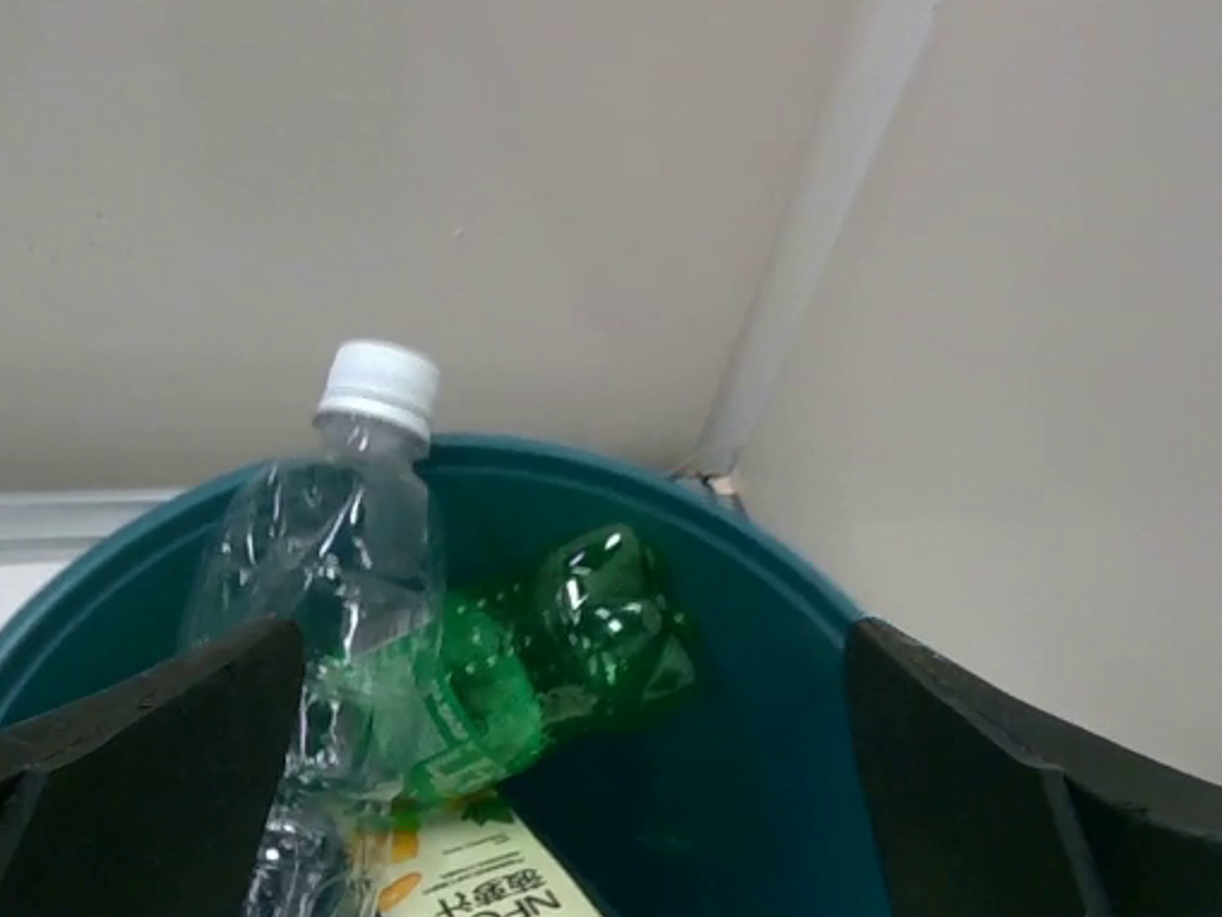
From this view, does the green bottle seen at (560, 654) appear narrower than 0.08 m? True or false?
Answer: true
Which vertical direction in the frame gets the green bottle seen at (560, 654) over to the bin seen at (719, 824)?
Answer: down
